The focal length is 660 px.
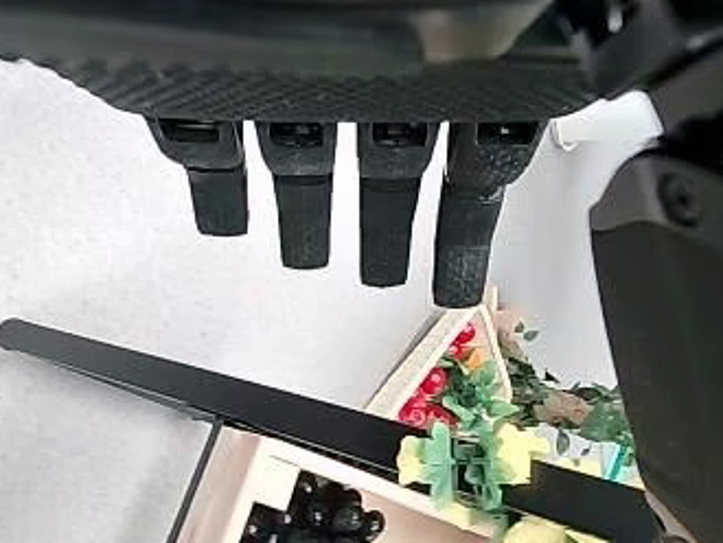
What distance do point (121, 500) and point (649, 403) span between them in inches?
30.72

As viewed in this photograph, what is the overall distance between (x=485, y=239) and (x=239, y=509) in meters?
0.248

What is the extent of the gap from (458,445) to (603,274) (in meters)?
0.290

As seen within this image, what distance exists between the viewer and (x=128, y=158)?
723mm

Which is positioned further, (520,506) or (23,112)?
(23,112)

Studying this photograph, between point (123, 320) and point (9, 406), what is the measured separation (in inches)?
5.85

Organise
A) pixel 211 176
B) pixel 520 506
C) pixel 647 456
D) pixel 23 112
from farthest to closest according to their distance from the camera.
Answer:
pixel 23 112
pixel 520 506
pixel 211 176
pixel 647 456

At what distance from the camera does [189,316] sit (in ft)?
2.662

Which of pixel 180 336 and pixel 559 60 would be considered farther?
pixel 180 336

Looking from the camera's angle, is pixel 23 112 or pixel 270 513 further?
pixel 23 112

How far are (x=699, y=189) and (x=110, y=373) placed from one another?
51.5 cm

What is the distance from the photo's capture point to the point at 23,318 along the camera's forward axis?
64.0 centimetres

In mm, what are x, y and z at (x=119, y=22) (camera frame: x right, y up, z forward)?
(-21, 22, 59)

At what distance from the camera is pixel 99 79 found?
0.079 m

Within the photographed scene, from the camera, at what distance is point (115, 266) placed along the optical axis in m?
0.719

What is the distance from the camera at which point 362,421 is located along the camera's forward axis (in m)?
0.386

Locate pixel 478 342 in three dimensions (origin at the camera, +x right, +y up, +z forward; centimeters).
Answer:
(23.2, -14.1, 132.0)

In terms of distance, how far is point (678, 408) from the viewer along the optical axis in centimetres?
7.6

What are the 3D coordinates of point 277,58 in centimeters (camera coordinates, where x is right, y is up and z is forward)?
(-0.8, 2.0, 6.5)

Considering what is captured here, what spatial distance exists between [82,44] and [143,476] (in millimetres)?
793

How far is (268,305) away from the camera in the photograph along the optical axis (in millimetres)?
929

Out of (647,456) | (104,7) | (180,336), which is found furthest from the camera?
(180,336)

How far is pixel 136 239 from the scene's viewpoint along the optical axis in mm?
739
